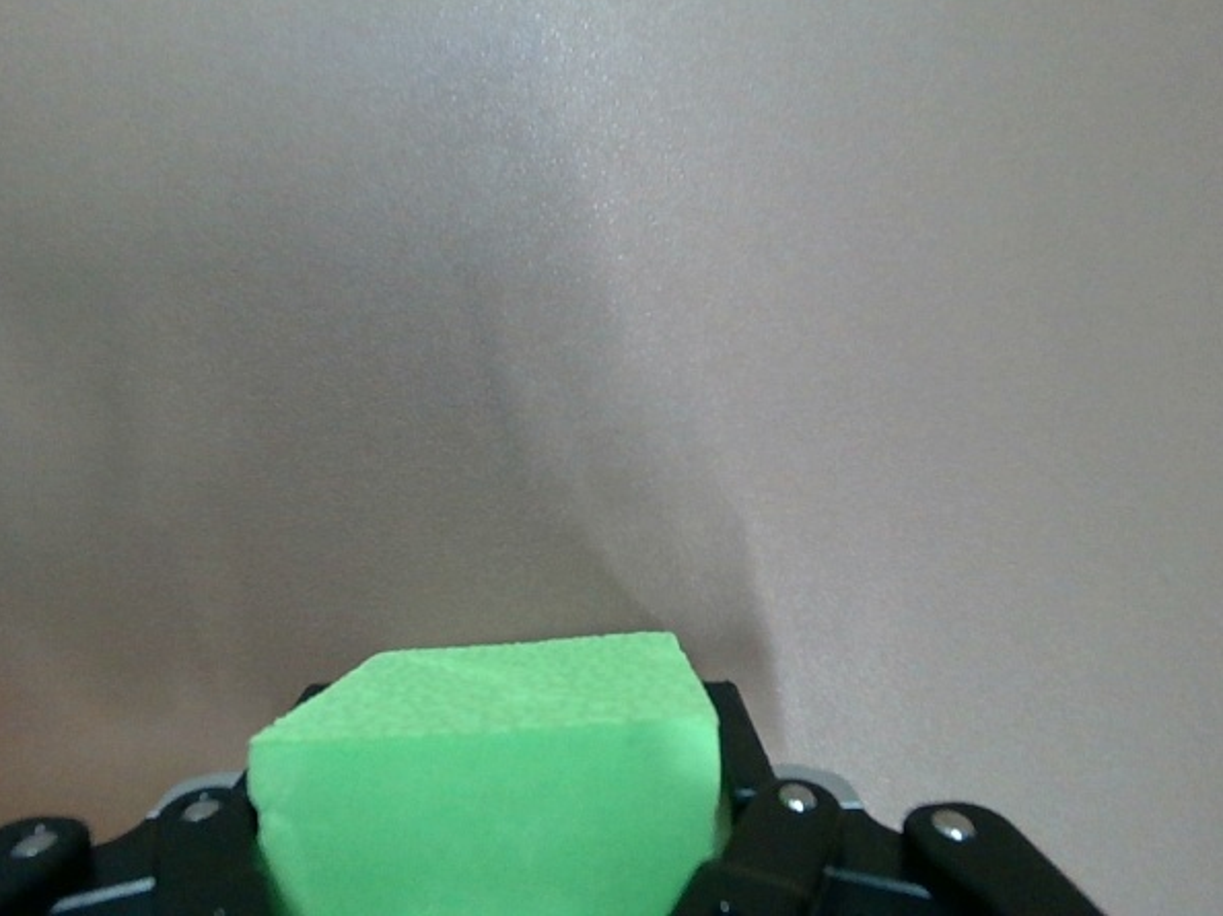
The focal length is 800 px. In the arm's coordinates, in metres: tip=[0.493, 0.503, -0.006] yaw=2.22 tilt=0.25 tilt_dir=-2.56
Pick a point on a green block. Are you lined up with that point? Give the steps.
Green block: pixel (484, 772)
Spot straight below the gripper: (524, 715)
Error right in the image ≈ -0.002 m
Error up in the image ≈ 0.007 m, after correcting for the viewing angle (in raw pixels, the point is below the landing spot)
Image right, in the arm's axes = (cos(yaw), sin(yaw)) = (cos(2.22), sin(2.22)) = (-0.605, 0.797)
Image up, in the arm's axes = (-sin(yaw), cos(yaw)) = (-0.797, -0.605)
Move = error right × image right + error up × image up = -0.002 × (-0.605, 0.797) + 0.007 × (-0.797, -0.605) = (-0.004, -0.006) m
New position = tip + move = (0.493, 0.503) + (-0.004, -0.006) = (0.489, 0.497) m
Length of the move = √((-0.004)² + (-0.006)²) = 0.007 m
Lined up (within 0.02 m)? 0.007 < 0.02, so yes
